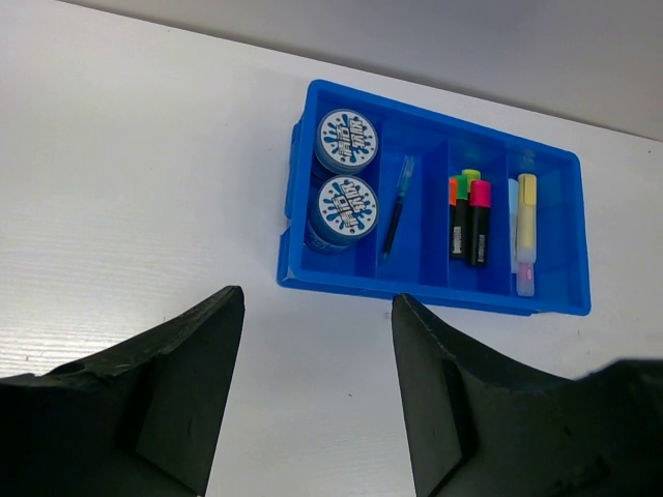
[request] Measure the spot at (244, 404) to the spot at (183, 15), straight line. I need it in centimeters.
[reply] about 41.2cm
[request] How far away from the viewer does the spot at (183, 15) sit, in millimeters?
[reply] about 433mm
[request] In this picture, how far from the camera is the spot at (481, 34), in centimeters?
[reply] about 45.4cm
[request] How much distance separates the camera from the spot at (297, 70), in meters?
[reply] about 0.484m
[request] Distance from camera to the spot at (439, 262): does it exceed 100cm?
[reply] no
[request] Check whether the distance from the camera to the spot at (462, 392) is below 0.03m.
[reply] no
